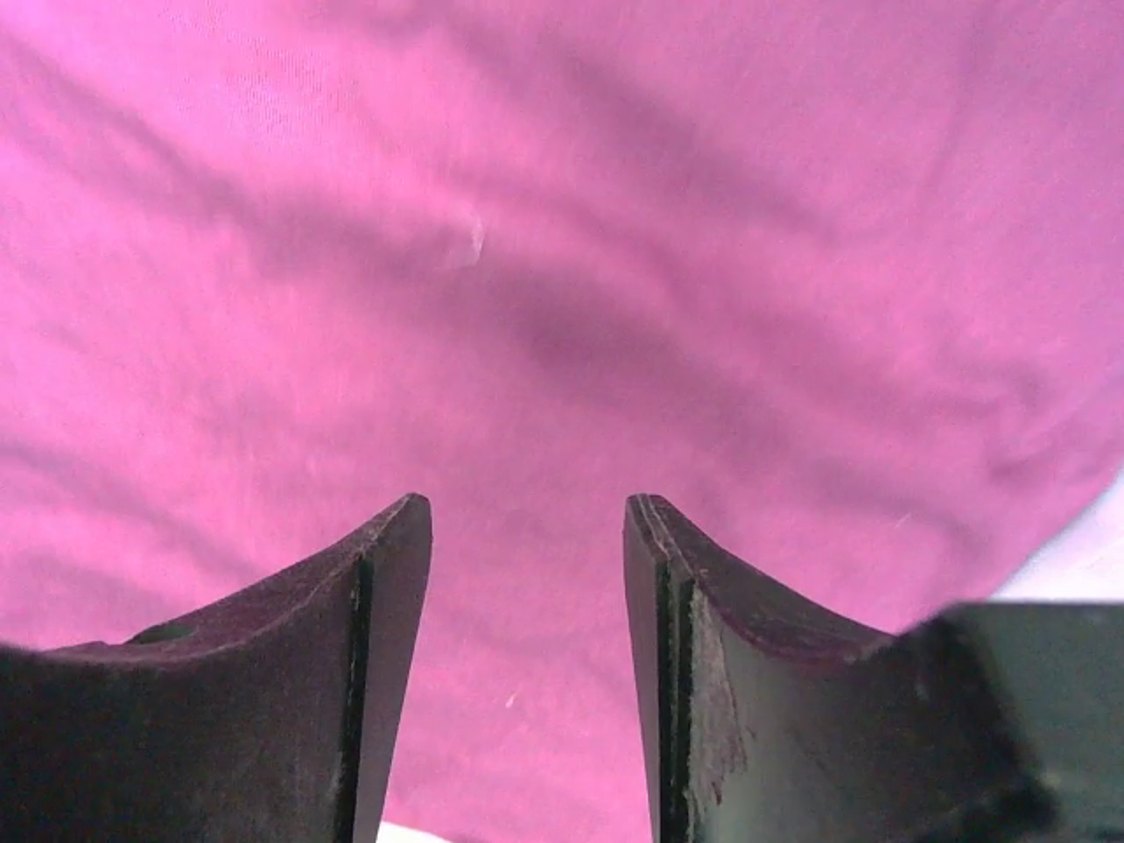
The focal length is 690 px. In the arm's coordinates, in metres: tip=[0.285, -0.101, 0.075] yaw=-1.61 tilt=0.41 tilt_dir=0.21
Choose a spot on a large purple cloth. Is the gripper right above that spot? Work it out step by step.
Large purple cloth: pixel (766, 264)
Spot straight below the gripper: (551, 391)
Gap right in the picture ≈ 0.055 m
Gap up in the picture ≈ 0.040 m
Picture right, in the arm's axes = (cos(yaw), sin(yaw)) = (cos(-1.61), sin(-1.61)) = (-0.039, -0.999)
Picture up, in the arm's axes = (-sin(yaw), cos(yaw)) = (0.999, -0.039)
Move = gap right × picture right + gap up × picture up = 0.055 × (-0.039, -0.999) + 0.040 × (0.999, -0.039) = (0.038, -0.057) m
Goal = tip + move = (0.285, -0.101) + (0.038, -0.057) = (0.323, -0.158) m
Distance to move = √(0.038² + (-0.057)²) = 0.069 m
Lined up (within 0.02 m)? 0.069 ≥ 0.02, so no
